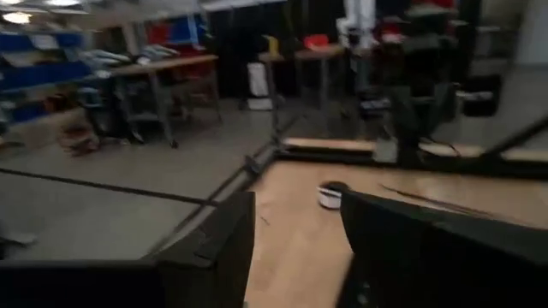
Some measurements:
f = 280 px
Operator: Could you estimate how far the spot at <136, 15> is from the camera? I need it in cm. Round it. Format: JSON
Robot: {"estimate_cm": 490}
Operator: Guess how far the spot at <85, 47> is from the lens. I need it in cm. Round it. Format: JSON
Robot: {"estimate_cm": 460}
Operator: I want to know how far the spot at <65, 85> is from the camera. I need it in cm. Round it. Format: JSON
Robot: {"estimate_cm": 439}
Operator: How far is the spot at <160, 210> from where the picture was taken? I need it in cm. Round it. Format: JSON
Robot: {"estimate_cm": 215}
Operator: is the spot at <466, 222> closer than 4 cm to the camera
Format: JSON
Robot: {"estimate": false}
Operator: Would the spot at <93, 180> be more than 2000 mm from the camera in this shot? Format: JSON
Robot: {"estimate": true}
